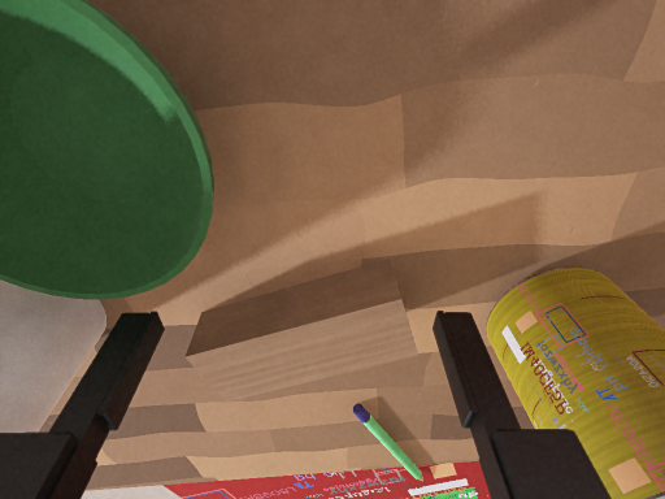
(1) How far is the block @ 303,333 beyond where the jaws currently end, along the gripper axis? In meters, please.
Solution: ~0.027 meters
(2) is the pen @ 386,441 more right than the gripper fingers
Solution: yes
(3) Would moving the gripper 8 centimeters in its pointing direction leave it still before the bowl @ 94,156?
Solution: no
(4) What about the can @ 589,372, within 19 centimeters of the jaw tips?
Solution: yes
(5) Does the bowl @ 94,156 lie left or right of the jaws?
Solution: left
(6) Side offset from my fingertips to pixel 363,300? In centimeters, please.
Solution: 2.7 centimeters to the right
